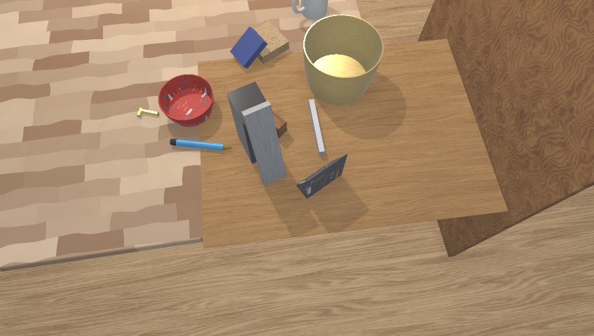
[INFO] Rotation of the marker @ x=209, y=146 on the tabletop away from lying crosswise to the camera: 6°
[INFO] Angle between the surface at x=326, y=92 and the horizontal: 83°
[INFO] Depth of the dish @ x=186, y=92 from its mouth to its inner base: 0.039 meters
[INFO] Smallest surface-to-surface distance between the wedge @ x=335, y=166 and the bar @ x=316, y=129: 0.019 meters
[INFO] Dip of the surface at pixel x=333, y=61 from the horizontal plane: 0°
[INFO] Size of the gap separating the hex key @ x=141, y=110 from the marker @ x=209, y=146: 0.071 meters
